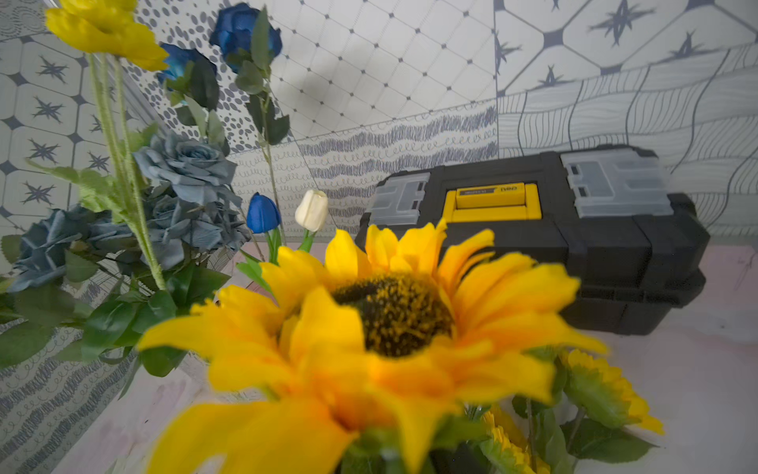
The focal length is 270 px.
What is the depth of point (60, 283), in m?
0.272
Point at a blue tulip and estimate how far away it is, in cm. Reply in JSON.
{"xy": [264, 218], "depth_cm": 30.7}
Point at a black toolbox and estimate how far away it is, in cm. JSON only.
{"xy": [633, 247], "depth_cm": 27.5}
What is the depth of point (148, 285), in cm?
31.7
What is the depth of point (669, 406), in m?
0.302
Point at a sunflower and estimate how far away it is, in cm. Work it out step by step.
Location: (598, 389)
Opposite edges: (590, 417), (626, 379)
Span in pixels = sqrt((626 - 590)**2 + (417 - 379)**2) = 52 px
Actual span ~ 5.5 cm
Distance = focal length * actual span / span in pixels = 270 * 5.5 / 52 = 28.6 cm
